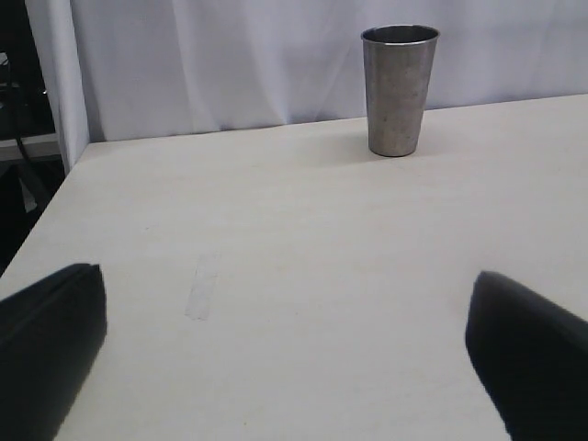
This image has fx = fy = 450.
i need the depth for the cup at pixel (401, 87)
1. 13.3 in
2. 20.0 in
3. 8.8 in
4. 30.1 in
2
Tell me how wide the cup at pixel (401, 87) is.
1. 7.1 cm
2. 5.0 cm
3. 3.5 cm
1
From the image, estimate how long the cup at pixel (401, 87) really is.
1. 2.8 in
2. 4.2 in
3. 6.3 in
3
